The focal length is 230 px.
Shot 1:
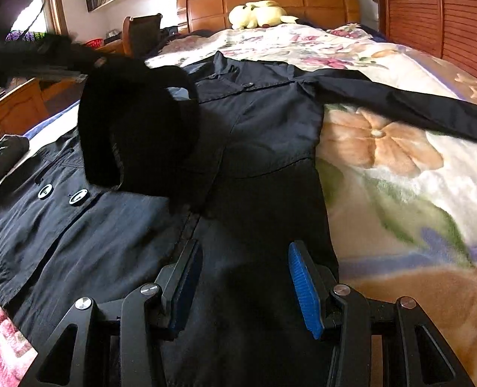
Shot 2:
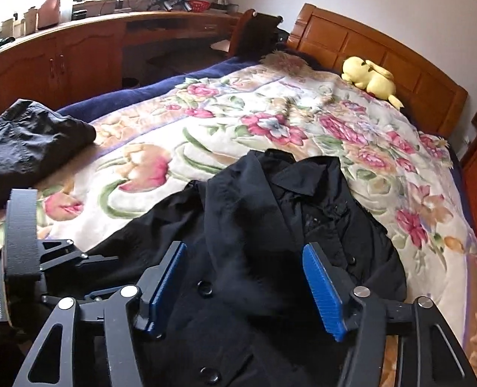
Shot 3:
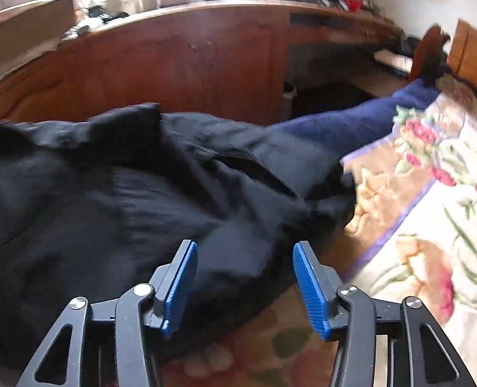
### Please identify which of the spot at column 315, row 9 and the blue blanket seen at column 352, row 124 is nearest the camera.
the blue blanket seen at column 352, row 124

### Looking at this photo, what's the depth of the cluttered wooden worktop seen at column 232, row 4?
roughly 62.8 centimeters

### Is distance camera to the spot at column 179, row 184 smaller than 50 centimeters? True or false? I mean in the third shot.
true

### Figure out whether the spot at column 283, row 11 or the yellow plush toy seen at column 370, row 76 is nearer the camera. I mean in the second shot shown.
the yellow plush toy seen at column 370, row 76

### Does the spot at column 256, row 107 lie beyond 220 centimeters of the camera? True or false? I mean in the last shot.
false

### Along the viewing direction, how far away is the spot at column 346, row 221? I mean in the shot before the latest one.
roughly 58.7 centimeters

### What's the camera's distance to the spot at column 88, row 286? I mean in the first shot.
roughly 12.1 centimeters

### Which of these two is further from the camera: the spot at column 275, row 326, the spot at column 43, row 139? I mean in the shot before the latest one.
the spot at column 43, row 139

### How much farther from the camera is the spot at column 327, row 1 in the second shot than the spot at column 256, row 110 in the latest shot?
26.4 centimeters

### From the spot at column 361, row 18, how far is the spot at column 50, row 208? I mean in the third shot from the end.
roughly 199.6 centimeters

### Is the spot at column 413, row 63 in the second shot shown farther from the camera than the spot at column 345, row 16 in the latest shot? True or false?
true

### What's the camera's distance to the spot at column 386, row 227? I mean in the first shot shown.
roughly 14.0 centimeters

